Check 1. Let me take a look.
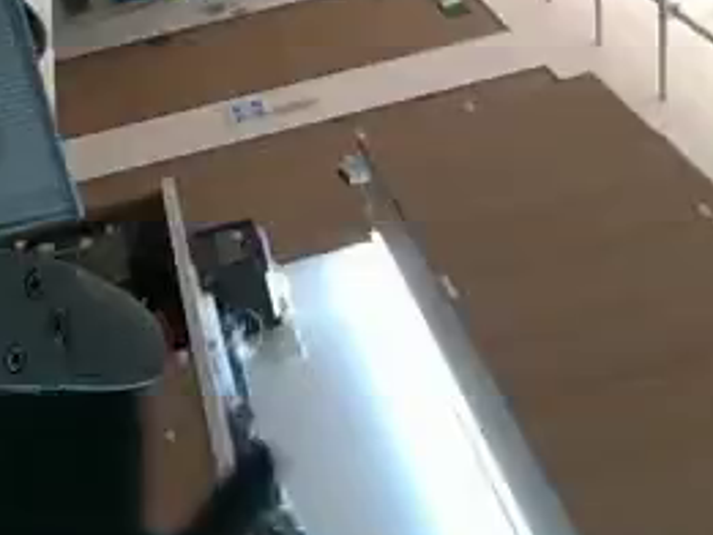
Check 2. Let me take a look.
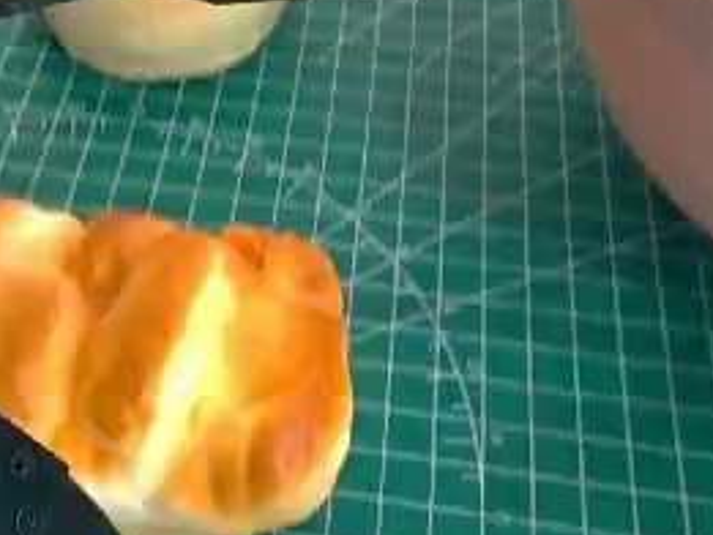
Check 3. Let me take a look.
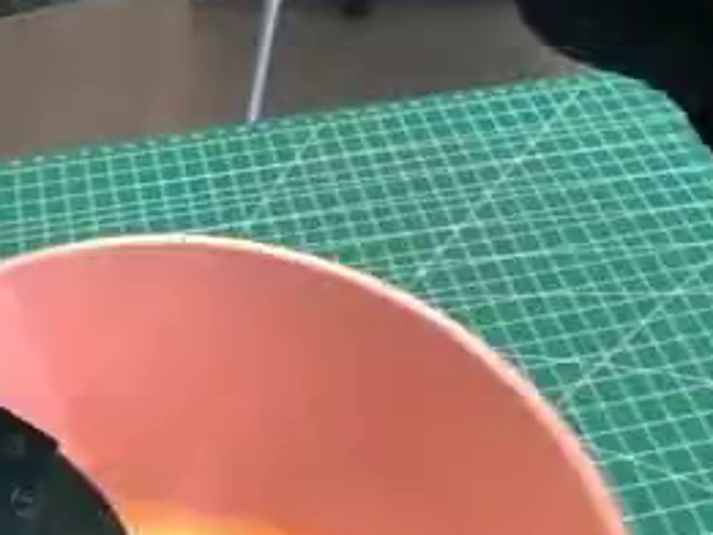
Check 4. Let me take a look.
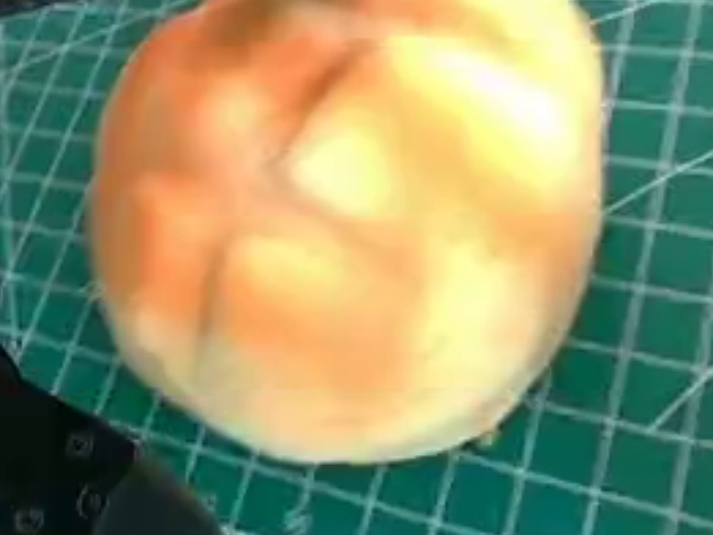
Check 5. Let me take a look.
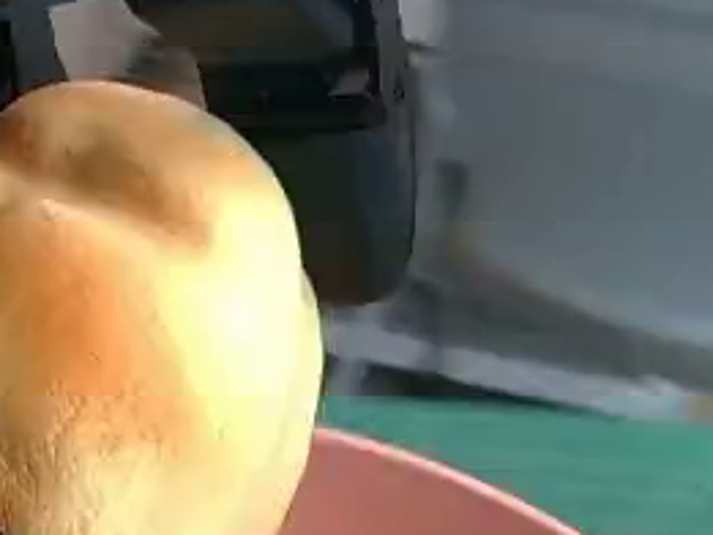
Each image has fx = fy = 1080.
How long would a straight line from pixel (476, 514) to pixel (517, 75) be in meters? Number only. 0.69
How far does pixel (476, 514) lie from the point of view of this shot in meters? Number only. 0.24
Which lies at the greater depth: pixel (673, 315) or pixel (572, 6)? pixel (673, 315)
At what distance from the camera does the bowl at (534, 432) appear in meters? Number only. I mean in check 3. 0.26
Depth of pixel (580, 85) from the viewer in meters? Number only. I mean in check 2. 0.29
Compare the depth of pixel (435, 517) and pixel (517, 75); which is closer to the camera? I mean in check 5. pixel (435, 517)
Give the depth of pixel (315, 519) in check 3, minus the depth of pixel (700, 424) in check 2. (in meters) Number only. 0.06
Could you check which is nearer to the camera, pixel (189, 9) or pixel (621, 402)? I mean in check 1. pixel (621, 402)
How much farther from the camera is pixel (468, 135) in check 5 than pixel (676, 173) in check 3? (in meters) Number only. 0.46
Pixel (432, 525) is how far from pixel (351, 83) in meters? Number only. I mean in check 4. 0.07
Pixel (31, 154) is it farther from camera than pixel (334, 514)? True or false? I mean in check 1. False.
